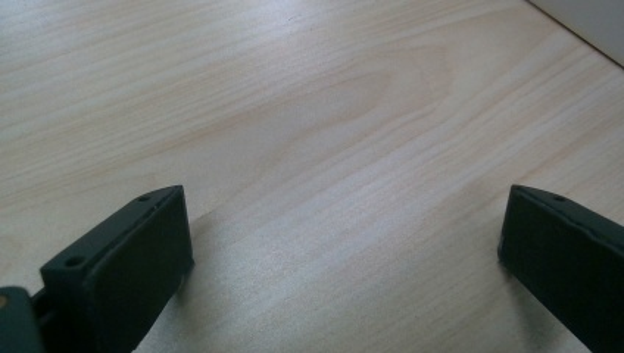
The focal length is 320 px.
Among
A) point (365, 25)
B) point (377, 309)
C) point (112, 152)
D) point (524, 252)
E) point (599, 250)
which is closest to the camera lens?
point (599, 250)

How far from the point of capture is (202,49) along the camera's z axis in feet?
0.538

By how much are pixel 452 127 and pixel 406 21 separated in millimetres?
71

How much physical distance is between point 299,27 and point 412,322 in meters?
0.151

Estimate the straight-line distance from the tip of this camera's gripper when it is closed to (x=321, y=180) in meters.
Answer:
0.022

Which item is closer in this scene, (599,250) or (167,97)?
(599,250)

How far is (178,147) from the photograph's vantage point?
14.0 centimetres

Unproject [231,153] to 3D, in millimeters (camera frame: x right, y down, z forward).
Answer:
(-35, -10, 139)

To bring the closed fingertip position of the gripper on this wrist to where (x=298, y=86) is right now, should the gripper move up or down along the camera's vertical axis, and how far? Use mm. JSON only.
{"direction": "up", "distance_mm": 51}

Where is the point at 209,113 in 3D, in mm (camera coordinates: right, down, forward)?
(-47, -29, 148)

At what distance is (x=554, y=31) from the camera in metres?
0.174

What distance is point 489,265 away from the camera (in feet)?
0.395

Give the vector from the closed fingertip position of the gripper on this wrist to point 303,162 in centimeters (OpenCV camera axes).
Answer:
(-1.3, -1.4, 2.4)

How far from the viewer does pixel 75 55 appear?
0.161 m

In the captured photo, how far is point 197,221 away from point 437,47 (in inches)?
5.76

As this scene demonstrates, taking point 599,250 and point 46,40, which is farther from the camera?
point 46,40

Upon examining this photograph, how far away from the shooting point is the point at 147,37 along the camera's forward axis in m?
0.167

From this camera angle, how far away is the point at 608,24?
0.525 feet

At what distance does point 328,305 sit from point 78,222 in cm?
10.3

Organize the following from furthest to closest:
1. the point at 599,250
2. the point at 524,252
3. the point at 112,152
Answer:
1. the point at 112,152
2. the point at 524,252
3. the point at 599,250

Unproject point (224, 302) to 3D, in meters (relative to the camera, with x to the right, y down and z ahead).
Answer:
(-0.031, 0.045, 0.114)

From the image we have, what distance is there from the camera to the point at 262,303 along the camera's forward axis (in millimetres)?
113

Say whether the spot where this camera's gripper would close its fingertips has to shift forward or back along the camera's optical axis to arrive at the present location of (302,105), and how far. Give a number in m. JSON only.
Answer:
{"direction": "forward", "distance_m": 0.036}

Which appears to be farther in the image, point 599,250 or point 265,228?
point 265,228

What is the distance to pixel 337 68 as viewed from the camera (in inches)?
6.30

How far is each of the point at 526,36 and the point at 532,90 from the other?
39 millimetres

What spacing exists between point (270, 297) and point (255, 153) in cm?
6.0
